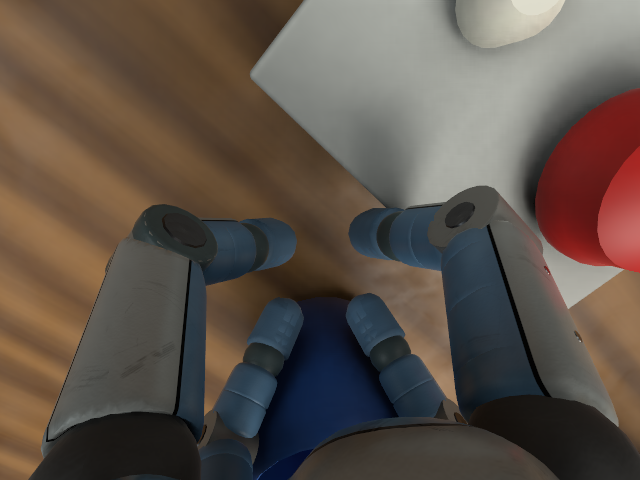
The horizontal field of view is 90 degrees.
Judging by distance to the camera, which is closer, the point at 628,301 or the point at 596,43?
the point at 596,43

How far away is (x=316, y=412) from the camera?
0.13 metres

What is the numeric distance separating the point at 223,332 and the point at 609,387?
313mm

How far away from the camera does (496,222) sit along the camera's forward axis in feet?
0.24

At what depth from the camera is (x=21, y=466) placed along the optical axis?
0.27 m

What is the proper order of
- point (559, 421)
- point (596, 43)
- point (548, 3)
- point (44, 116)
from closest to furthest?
point (559, 421), point (548, 3), point (596, 43), point (44, 116)

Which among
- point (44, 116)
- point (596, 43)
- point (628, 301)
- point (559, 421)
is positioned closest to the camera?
point (559, 421)

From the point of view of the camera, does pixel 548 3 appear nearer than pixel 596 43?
Yes

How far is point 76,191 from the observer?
0.581 ft

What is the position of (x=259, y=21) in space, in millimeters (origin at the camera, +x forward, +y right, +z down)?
(150, -28, -102)

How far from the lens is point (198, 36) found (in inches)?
5.94

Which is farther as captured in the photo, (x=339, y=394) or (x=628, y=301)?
(x=628, y=301)

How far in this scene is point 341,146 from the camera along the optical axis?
121 millimetres

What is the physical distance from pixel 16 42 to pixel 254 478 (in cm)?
22.0

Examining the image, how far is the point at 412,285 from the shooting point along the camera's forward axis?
0.699ft

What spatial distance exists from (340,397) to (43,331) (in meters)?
0.21

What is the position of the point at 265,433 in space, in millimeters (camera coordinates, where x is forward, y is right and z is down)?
(131, -22, 79)

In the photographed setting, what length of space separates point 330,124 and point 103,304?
0.298 feet

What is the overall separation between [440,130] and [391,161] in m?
0.02

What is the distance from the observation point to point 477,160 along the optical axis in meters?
0.13

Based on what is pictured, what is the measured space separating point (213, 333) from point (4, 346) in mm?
140

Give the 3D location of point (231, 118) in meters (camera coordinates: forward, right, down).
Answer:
(0.166, -0.046, -0.063)

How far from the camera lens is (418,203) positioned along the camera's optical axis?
0.432ft
